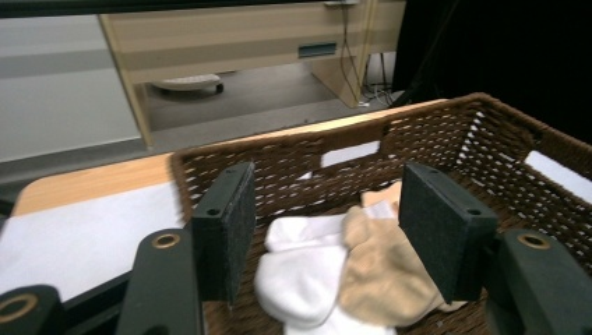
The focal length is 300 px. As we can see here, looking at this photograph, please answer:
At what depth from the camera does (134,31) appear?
1.232 metres

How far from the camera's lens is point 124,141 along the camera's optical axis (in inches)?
59.18

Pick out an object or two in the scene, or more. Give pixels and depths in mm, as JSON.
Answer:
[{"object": "white sock", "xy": [307, 272], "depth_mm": 278}]

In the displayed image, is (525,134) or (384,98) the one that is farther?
(384,98)

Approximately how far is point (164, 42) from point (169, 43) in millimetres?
23

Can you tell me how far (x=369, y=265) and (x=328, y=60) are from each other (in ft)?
6.221

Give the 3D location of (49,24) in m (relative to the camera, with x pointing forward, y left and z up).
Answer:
(1.082, 0.888, 0.515)

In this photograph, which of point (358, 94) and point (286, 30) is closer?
point (286, 30)

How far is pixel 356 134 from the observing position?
337 mm

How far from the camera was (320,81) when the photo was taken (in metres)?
2.193

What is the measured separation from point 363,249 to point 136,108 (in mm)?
1401

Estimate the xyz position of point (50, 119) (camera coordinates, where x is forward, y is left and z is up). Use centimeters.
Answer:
(128.1, 104.7, 20.6)

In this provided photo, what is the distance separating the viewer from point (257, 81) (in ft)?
7.118

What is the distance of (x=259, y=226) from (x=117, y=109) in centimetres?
129.9

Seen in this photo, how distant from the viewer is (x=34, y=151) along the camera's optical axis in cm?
133.6

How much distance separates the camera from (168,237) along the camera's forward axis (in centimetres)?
6.8

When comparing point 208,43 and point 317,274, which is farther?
point 208,43

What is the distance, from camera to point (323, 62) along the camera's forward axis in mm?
2071
